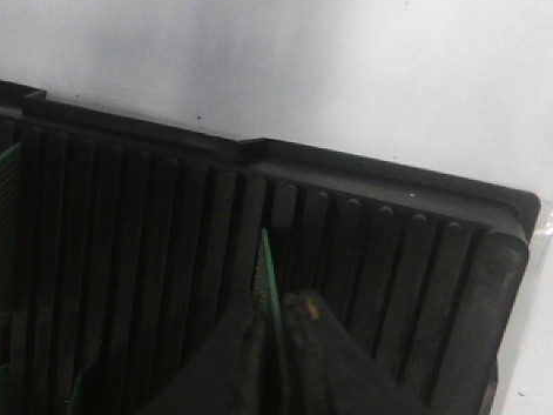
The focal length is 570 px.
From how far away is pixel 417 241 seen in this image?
0.16 meters

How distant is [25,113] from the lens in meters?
0.19

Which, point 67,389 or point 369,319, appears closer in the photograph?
point 369,319

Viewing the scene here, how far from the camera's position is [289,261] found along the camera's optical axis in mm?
175

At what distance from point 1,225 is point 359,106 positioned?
12.2 centimetres

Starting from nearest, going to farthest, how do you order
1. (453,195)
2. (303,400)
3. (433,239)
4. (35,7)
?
(303,400) → (433,239) → (453,195) → (35,7)

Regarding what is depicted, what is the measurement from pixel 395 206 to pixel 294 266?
35 millimetres

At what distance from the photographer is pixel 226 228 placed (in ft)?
0.58

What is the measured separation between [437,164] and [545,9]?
0.06 meters

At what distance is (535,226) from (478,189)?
0.070 feet

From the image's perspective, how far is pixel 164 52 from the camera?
20.7 cm

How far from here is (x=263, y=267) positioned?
0.18 meters

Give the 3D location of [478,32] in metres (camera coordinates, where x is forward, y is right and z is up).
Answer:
(0.184, 0.064, 0.056)

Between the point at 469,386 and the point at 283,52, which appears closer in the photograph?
the point at 469,386

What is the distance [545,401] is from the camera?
19.5cm

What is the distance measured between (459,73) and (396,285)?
0.07 m

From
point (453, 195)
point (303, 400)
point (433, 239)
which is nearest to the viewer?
point (303, 400)

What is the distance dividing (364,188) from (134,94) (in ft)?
0.31

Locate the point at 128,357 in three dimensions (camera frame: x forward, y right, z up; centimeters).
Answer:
(19.4, -5.0, -5.0)

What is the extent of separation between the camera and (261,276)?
0.17 m

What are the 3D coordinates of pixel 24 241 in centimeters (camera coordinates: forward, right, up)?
(19.3, -8.4, -1.1)

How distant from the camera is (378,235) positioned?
0.17 meters

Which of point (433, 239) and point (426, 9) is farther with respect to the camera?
point (426, 9)
